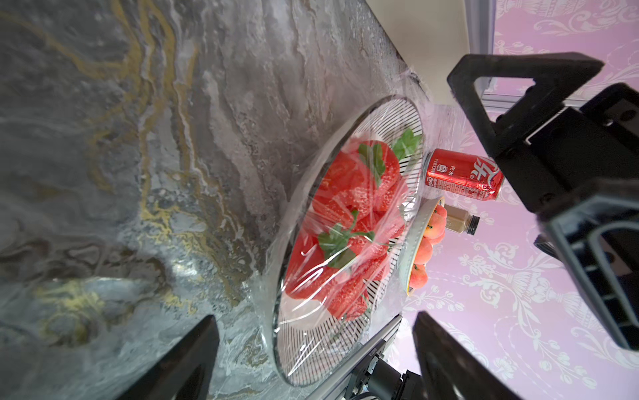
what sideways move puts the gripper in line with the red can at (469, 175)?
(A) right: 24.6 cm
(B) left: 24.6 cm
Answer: A
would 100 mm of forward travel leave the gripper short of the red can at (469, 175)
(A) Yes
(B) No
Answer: A
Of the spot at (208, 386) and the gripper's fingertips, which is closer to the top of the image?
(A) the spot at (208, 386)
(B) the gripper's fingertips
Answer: B
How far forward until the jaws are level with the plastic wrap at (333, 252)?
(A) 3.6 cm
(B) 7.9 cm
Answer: A
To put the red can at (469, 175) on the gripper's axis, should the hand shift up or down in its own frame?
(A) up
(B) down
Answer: B
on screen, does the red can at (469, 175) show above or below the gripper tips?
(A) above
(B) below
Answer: A
